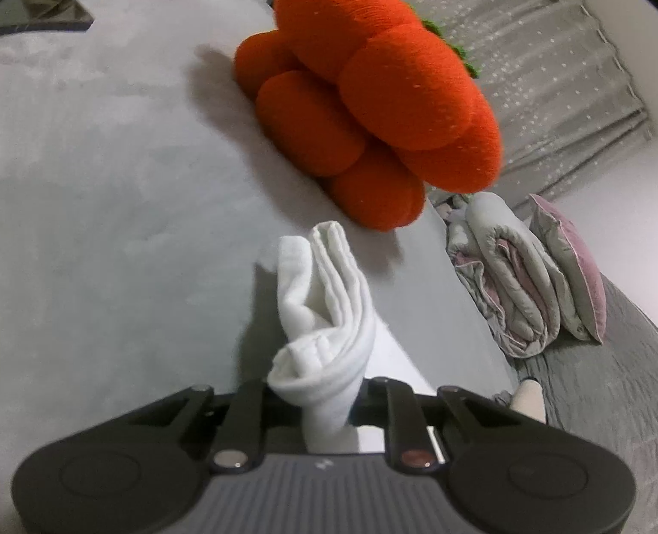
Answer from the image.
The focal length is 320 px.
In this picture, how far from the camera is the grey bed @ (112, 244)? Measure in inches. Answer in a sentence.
The range from the camera to the grey bed @ (112, 244) is 4.8 inches.

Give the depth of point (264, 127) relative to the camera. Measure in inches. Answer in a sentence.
Seen from the camera, point (264, 127) lies at a depth of 12.9 inches.

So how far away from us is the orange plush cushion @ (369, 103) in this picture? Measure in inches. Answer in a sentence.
Along the camera's viewing axis, the orange plush cushion @ (369, 103) is 10.1 inches out.

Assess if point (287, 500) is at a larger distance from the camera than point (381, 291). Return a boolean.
false

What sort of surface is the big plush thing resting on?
A soft-looking grey fabric surface

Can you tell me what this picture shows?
A black gripper is at a bundled white cloth on a grey surface, with a puffy orange cushion beyond it and a folded quilt and a pink-edged pillow off to the right.

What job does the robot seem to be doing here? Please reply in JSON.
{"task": "gripping and moving a piece of white fabric"}

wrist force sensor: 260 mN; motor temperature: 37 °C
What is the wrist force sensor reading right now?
The wrist force sensor reads 260 mN.

